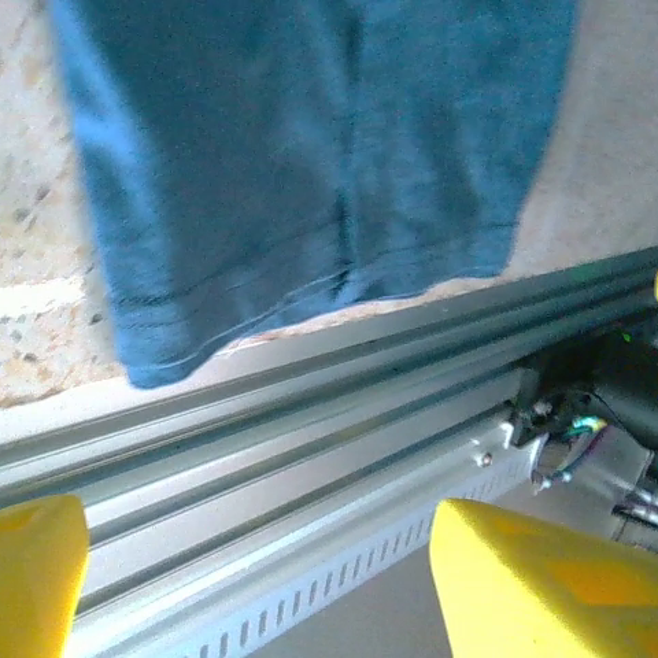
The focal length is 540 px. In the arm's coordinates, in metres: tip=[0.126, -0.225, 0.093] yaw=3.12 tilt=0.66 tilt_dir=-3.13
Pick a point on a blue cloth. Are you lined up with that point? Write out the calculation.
Blue cloth: at (295, 161)
Spot straight below the gripper: (82, 348)
Offset right in the image ~ 0.073 m
Offset up in the image ~ 0.046 m
Image right, in the arm's axes = (cos(yaw), sin(yaw)) = (cos(3.12), sin(3.12)) = (-1.000, 0.022)
Image up, in the arm's axes = (-sin(yaw), cos(yaw)) = (-0.022, -1.000)
Move = offset right * image right + offset up * image up = 0.073 * (-1.000, 0.022) + 0.046 * (-0.022, -1.000) = (-0.074, -0.044) m
New position = tip + move = (0.126, -0.225) + (-0.074, -0.044) = (0.052, -0.269) m
Length of the move = sqrt((-0.074)**2 + (-0.044)**2) = 0.086 m
Lined up (within 0.02 m)? 0.086 >= 0.02, so no
